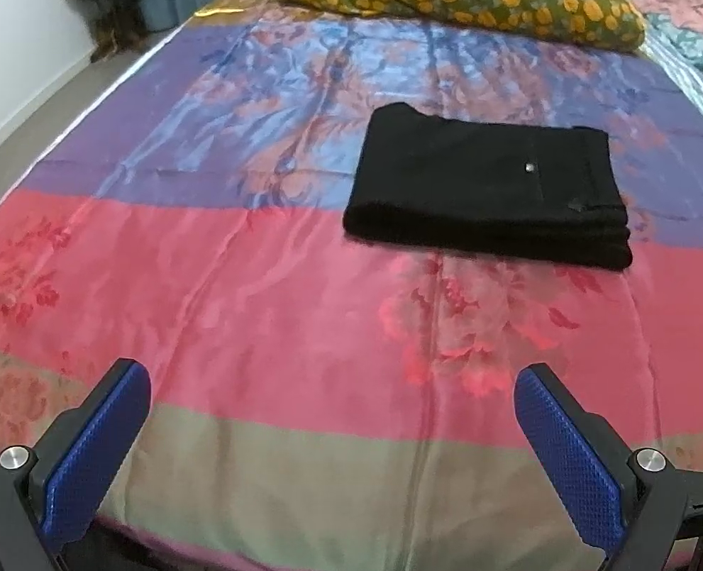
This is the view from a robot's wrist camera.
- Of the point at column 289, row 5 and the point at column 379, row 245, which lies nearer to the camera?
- The point at column 379, row 245, it seems.
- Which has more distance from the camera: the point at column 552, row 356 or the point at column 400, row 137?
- The point at column 400, row 137 is more distant.
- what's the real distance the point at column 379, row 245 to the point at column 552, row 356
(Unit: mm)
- I'd say 198 mm.
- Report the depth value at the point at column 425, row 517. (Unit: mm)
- Estimated at 266 mm.
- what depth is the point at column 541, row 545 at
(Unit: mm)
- Roughly 250 mm from the viewpoint.
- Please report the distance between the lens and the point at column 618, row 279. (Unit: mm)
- It's roughly 400 mm from the lens.
